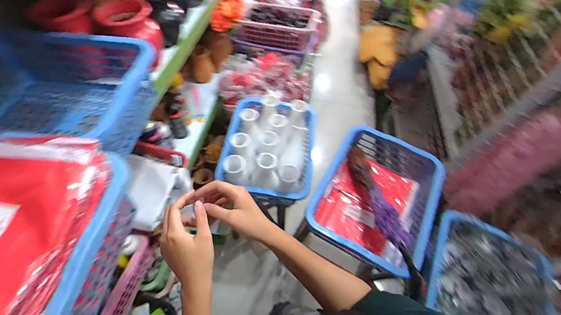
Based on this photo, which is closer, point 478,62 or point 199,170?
point 478,62

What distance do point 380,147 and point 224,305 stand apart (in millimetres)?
1216

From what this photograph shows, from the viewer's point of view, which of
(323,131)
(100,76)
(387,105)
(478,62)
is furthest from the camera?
(323,131)

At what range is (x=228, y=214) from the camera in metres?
0.390

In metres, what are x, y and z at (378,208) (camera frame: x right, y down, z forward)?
(0.286, 0.147, 0.753)

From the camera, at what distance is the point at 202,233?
0.381 metres

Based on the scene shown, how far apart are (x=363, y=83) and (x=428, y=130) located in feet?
3.288

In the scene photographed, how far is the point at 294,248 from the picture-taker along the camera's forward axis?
42.6 centimetres

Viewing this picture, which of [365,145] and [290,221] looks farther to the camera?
[290,221]

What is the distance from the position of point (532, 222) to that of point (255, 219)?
1331mm

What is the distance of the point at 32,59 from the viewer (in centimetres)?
68.1

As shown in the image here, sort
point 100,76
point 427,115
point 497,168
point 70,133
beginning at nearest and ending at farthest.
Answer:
point 70,133
point 100,76
point 497,168
point 427,115

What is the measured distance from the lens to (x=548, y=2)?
32.17 inches

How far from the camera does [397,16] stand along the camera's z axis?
2027 mm

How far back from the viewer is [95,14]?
0.654 metres

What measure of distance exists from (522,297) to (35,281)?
3.480 feet

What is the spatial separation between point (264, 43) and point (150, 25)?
742 mm

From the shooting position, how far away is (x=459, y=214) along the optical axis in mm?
845

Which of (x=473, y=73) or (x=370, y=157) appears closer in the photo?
(x=370, y=157)

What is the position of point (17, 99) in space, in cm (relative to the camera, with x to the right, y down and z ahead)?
(-67.1, -14.9, 66.0)

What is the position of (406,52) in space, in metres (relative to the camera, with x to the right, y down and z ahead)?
(0.885, -0.741, 1.825)

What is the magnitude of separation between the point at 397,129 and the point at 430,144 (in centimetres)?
51.7

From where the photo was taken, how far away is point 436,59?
1.542 m
